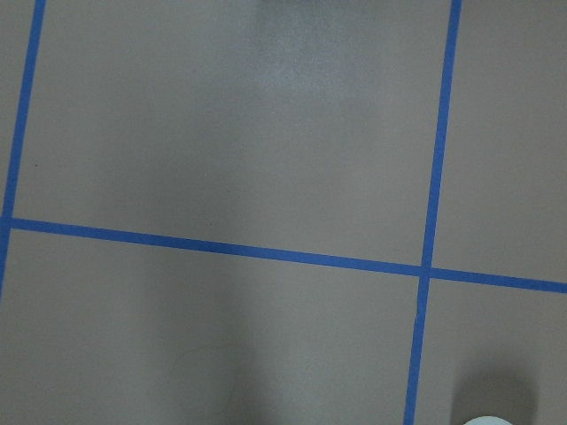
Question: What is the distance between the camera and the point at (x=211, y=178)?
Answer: Estimated at 0.392 m.

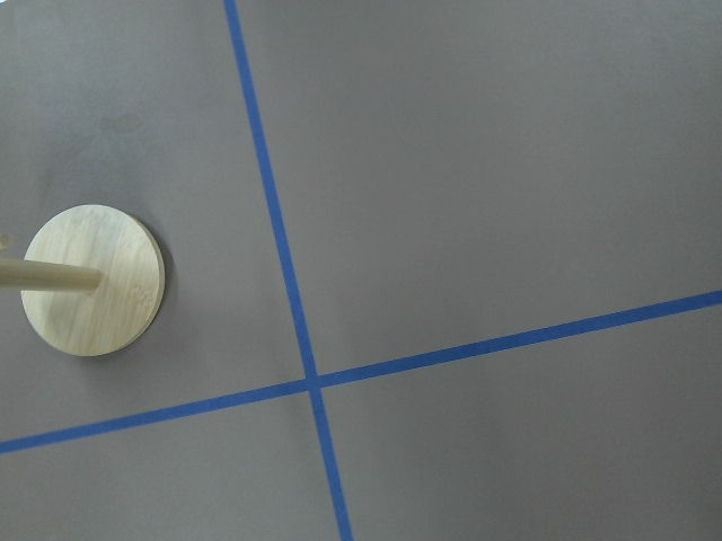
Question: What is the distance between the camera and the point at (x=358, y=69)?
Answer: Estimated at 0.425 m.

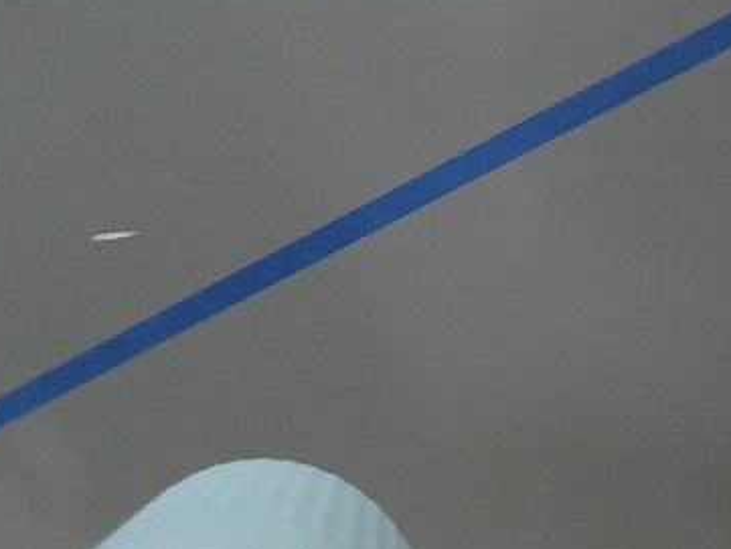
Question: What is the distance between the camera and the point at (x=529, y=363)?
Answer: Estimated at 0.317 m.

